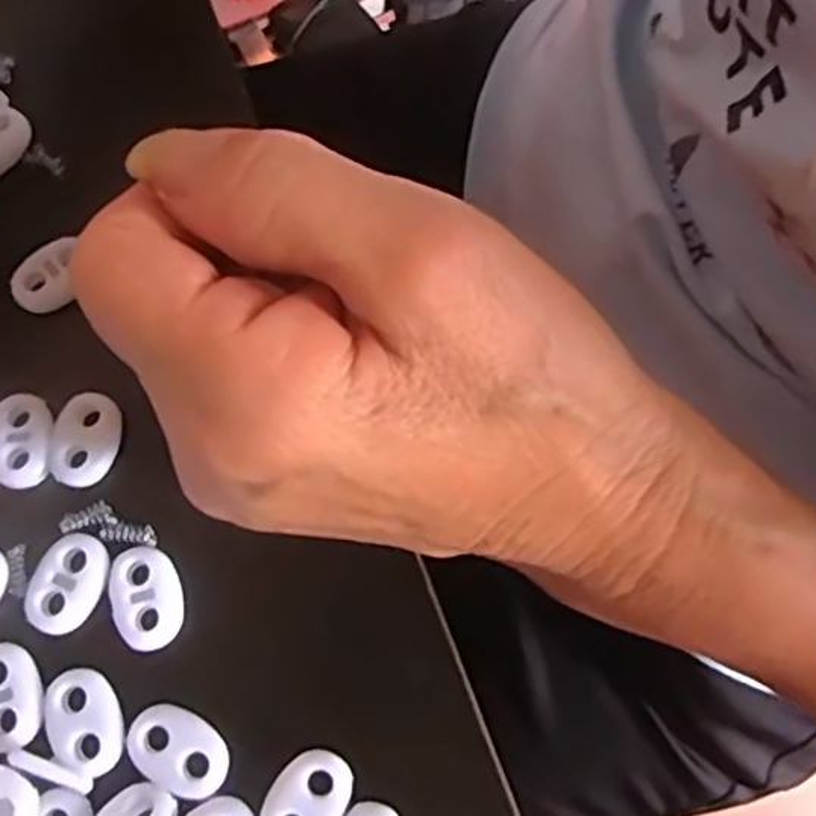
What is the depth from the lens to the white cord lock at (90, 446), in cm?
20.8
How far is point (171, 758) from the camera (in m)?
0.18
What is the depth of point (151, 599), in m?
0.19
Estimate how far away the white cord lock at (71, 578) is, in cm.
19.8
